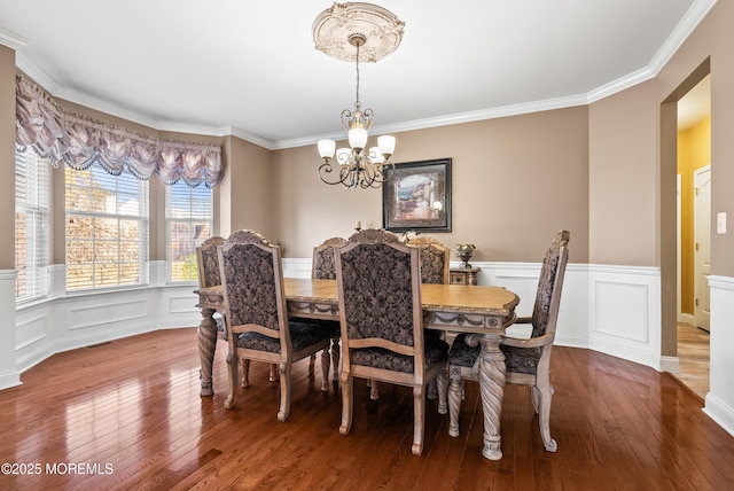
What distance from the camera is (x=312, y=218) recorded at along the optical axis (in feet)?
17.5

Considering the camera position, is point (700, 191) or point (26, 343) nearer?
point (26, 343)

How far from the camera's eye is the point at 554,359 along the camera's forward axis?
3.43 meters

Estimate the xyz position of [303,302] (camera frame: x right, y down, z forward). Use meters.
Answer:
(-0.40, 0.36, 2.29)

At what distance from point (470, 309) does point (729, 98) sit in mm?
2106

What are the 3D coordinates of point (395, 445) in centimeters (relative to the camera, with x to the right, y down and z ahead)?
(15, 108, 196)

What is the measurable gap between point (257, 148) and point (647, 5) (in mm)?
4560

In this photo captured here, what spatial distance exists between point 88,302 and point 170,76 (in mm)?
2564

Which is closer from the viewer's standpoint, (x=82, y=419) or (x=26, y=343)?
(x=82, y=419)

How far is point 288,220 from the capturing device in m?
5.52

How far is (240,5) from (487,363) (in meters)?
2.69

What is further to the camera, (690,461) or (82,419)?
(82,419)

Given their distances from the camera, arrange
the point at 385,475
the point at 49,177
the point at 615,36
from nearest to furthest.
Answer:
the point at 385,475, the point at 615,36, the point at 49,177

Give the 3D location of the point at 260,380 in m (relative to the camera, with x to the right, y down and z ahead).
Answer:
(-0.87, 1.10, 2.96)

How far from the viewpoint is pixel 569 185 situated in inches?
154

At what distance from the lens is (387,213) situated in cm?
480

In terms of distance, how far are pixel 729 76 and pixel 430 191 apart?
277cm

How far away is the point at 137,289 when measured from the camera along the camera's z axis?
442 centimetres

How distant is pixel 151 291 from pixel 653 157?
18.5 feet

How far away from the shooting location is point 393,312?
6.22ft

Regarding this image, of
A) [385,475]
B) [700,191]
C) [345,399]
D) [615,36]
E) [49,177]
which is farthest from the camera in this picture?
[700,191]

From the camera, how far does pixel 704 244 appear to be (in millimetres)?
4590

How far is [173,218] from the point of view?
15.6ft
